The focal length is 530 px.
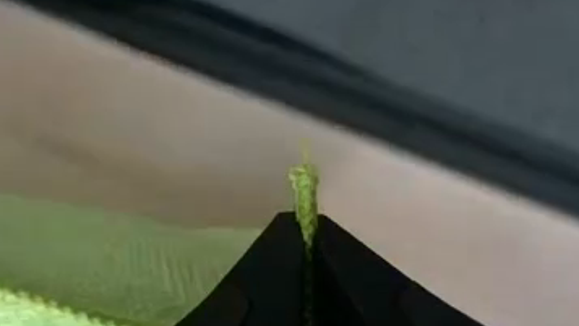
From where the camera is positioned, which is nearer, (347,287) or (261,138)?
(347,287)

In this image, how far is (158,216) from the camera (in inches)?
8.49

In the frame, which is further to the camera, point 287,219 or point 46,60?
point 46,60

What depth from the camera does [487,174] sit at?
200mm

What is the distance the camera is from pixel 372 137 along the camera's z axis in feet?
0.673

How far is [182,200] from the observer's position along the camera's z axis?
0.703ft

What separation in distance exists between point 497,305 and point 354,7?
125 mm

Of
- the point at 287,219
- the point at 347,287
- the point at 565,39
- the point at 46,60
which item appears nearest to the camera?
the point at 347,287

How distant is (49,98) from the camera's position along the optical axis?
22.1 centimetres

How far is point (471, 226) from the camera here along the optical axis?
20.1 cm

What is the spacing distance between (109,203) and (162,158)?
3.0cm

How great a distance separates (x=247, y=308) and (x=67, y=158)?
17.9 cm

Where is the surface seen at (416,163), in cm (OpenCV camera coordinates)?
(4.8, 0.0, 20.4)

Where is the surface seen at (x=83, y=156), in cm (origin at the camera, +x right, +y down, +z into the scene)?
(-8.8, -0.3, 21.9)

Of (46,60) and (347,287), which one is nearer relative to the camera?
(347,287)

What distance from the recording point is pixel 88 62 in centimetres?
21.9

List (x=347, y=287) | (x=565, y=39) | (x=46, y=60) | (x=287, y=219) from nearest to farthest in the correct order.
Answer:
1. (x=347, y=287)
2. (x=287, y=219)
3. (x=565, y=39)
4. (x=46, y=60)

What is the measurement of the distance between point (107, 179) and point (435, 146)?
0.438 ft

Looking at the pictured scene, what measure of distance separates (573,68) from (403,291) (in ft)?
0.530

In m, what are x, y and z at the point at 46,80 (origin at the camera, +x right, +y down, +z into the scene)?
(-0.105, -0.036, 0.221)

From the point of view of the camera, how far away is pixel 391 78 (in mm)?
204

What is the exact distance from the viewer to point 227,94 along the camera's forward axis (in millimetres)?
212

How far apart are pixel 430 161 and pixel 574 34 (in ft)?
0.229
